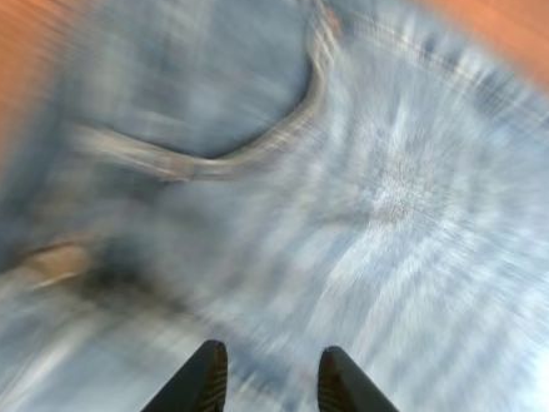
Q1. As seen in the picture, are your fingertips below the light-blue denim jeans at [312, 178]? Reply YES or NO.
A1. YES

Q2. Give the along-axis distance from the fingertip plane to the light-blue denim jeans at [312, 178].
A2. approximately 13.6 centimetres

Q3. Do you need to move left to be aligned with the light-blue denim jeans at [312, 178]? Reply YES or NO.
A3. NO

